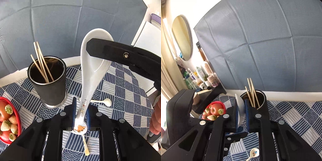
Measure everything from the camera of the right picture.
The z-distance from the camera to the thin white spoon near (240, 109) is 0.110 m.
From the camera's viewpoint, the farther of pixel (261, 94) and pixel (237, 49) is pixel (237, 49).
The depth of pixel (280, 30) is 0.229 m.
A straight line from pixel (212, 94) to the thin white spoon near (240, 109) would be 0.564 m long.
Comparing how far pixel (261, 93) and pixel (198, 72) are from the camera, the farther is pixel (198, 72).
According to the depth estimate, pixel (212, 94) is 0.611 m from the camera.
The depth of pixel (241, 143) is 0.257 m.
